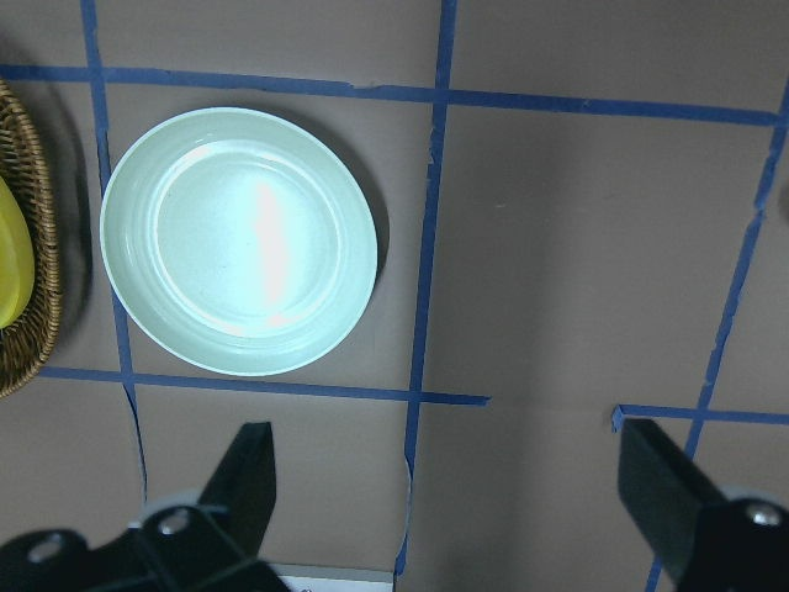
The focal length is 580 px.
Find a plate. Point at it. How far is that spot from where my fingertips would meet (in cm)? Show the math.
Where the fingertips would meet: pixel (445, 434), depth: about 15.9 cm
Plate: pixel (239, 253), depth: about 42.7 cm
Forward = object depth - fingertip depth = 42.7 - 15.9 = 26.8 cm
Right of the fingertips: about -13.3 cm
Down from the fingertips: about -6.9 cm
Total distance = sqrt(forward^2 + right^2 + down^2) = sqrt(26.8^2 + (-13.3)^2 + (-6.9)^2) = 30.7 cm
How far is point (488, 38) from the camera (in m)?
0.381
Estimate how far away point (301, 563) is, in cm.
54.0
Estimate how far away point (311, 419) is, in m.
0.485
